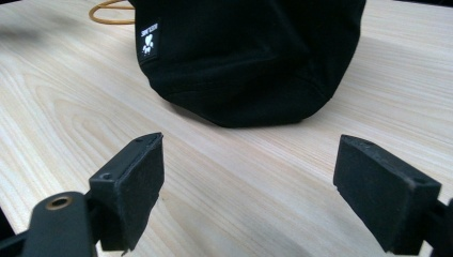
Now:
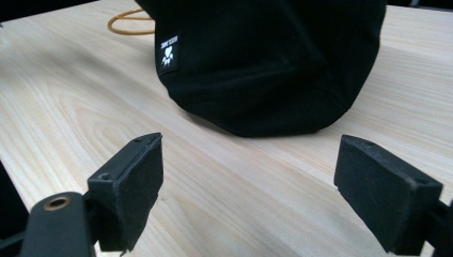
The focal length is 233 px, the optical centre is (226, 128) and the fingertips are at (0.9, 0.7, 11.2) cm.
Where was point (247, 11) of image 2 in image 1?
out of view
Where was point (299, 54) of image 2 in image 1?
[280, 41]
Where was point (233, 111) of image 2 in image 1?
[215, 101]
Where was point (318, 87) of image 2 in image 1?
[301, 76]
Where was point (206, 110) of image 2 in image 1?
[188, 100]
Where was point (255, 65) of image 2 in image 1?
[236, 53]
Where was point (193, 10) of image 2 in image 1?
out of view
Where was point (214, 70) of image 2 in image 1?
[194, 58]
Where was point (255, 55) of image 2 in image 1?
[236, 42]
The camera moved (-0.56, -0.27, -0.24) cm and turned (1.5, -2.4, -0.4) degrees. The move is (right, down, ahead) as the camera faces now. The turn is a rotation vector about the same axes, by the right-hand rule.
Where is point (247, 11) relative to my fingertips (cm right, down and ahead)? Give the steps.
Same point in image 1: out of view, so can't triangulate
Estimated depth: about 14.1 cm
Right of the camera = (x - centre x) * depth / focal length = (247 - 226) * 14.1 / 233 = 1.3 cm
Down from the camera = (y - centre y) * depth / focal length = (11 - 128) * 14.1 / 233 = -7.1 cm
From the fingertips = (right, down, depth) - fingertips = (1.3, -7.1, 14.1) - (0.9, 0.7, 11.2) = (0.4, -7.8, 2.9) cm
Would the fingertips close on that exact spot? no
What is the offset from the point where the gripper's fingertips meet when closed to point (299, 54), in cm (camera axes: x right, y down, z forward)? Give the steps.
Same point in image 1: (280, 41)
Lens distortion: small
Without the rotation = (280, 41) rotated by (-1.5, 2.4, 0.4) degrees = (290, 47)
Parallax in x = 290 - 299 = -9 px, too small to triangulate
Estimated depth: about 14.6 cm
Right of the camera = (x - centre x) * depth / focal length = (299 - 226) * 14.6 / 233 = 4.6 cm
Down from the camera = (y - centre y) * depth / focal length = (54 - 128) * 14.6 / 233 = -4.6 cm
From the fingertips = (right, down, depth) - fingertips = (4.6, -4.6, 14.6) - (0.9, 0.7, 11.2) = (3.7, -5.3, 3.4) cm
Would the fingertips close on that exact spot? no
